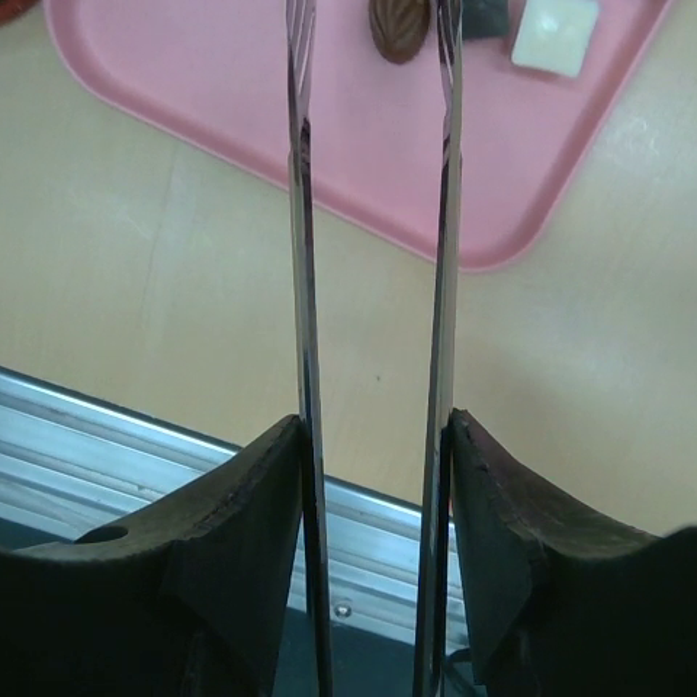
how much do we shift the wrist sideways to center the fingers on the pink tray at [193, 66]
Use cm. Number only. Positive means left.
7.8
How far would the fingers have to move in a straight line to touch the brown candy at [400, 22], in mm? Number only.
158
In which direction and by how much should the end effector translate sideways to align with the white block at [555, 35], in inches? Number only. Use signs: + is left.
-2.6
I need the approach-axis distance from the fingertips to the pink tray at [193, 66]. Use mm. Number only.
161
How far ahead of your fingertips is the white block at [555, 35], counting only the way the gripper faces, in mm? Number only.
146
